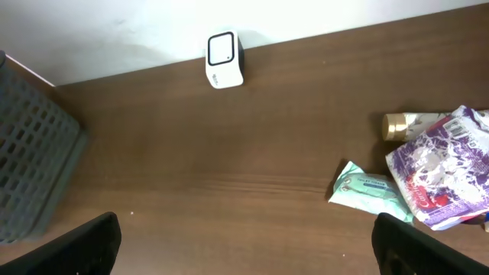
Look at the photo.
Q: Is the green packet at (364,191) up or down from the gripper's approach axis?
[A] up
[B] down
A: [B] down
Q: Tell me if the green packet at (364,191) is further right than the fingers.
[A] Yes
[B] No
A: [A] Yes
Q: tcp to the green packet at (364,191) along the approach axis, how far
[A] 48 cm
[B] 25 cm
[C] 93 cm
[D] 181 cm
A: [B] 25 cm
